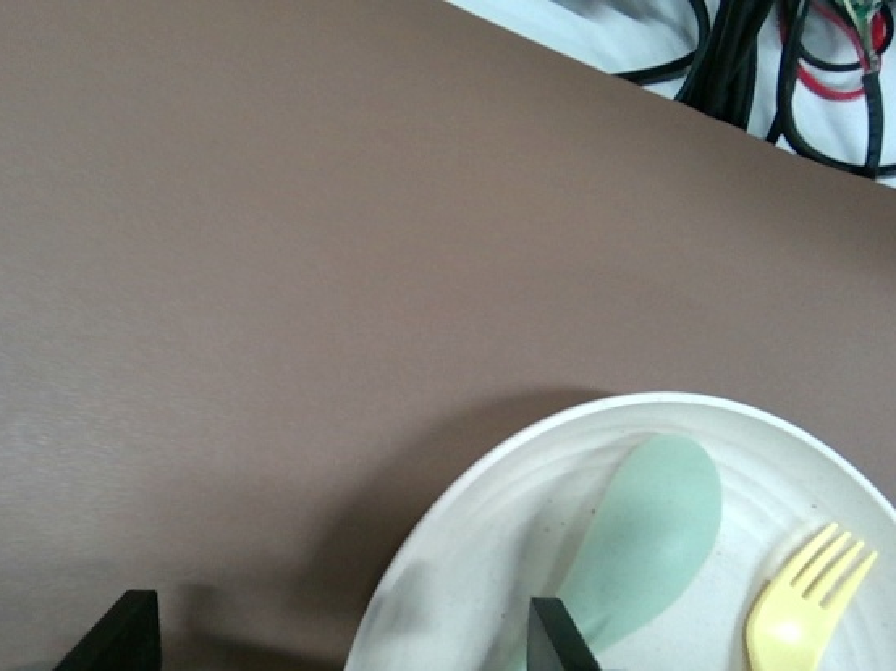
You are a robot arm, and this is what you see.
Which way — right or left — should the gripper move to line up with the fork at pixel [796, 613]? right
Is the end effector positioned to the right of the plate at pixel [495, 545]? no
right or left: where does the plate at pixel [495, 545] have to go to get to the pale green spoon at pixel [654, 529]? right
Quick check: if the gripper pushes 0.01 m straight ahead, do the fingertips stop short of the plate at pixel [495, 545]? yes
